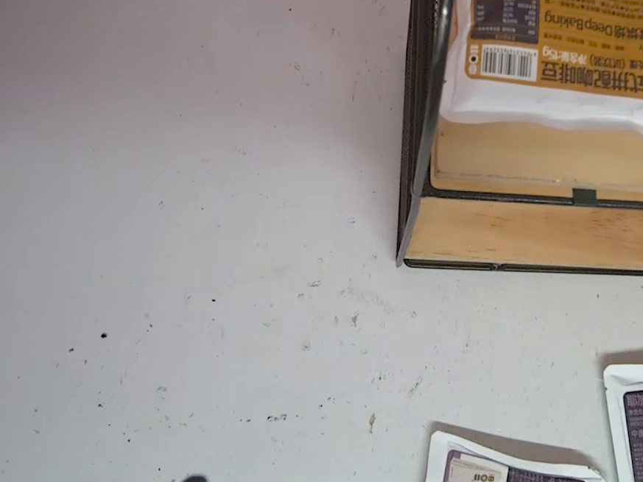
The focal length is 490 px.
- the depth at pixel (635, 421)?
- Roughly 29.5 centimeters.
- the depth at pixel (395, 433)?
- Roughly 32.4 centimeters.
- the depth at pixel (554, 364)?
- Roughly 31.9 centimeters.
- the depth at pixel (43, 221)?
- Roughly 37.7 centimeters.
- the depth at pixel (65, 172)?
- Roughly 38.2 centimeters.
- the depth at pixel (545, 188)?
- Roughly 18.3 centimeters.
